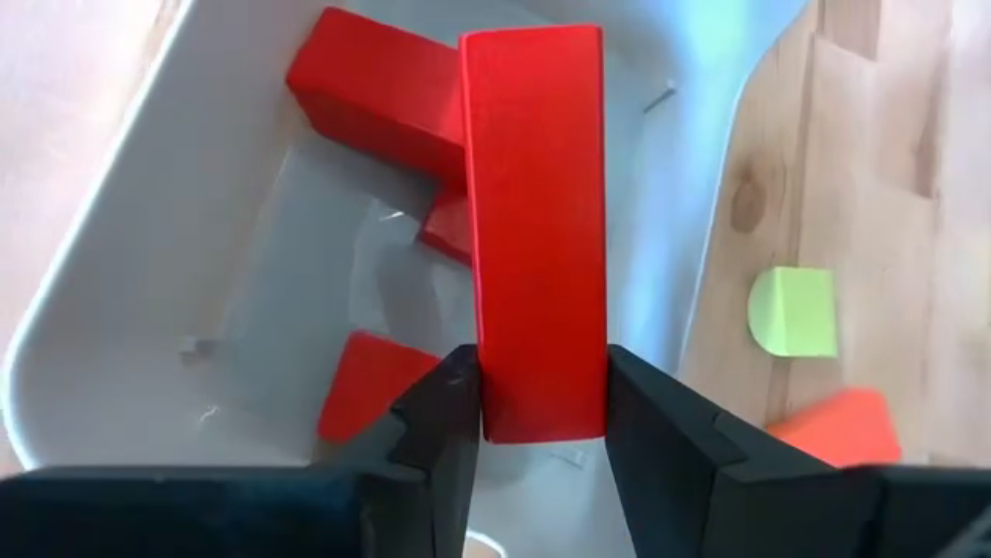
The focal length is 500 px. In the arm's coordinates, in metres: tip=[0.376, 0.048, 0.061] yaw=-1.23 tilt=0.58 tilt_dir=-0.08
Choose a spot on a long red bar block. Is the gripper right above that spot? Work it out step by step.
Long red bar block: pixel (531, 68)
Going straight down, the gripper lands at: (545, 371)
Error right in the picture ≈ -0.012 m
Error up in the picture ≈ 0.052 m
Picture right, in the arm's axes = (cos(yaw), sin(yaw)) = (cos(-1.23), sin(-1.23)) = (0.334, -0.942)
Picture up, in the arm's axes = (-sin(yaw), cos(yaw)) = (0.942, 0.334)
Move = error right × picture right + error up × picture up = -0.012 × (0.334, -0.942) + 0.052 × (0.942, 0.334) = (0.045, 0.029) m
Goal = tip + move = (0.376, 0.048) + (0.045, 0.029) = (0.421, 0.077) m
Length of the move = √(0.045² + 0.029²) = 0.054 m
Lined up (within 0.02 m)? 0.054 ≥ 0.02, so no
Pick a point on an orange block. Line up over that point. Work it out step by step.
Orange block: pixel (841, 431)
Going straight down, the gripper lands at: (545, 371)
Error right in the picture ≈ 0.149 m
Error up in the picture ≈ -0.025 m
Picture right, in the arm's axes = (cos(yaw), sin(yaw)) = (cos(-1.23), sin(-1.23)) = (0.334, -0.942)
Picture up, in the arm's axes = (-sin(yaw), cos(yaw)) = (0.942, 0.334)
Move = error right × picture right + error up × picture up = 0.149 × (0.334, -0.942) + (-0.025) × (0.942, 0.334) = (0.026, -0.149) m
Goal = tip + move = (0.376, 0.048) + (0.026, -0.149) = (0.402, -0.101) m
Length of the move = √(0.026² + (-0.149)²) = 0.151 m
Lined up to begin with (within 0.02 m)? 0.151 ≥ 0.02, so no
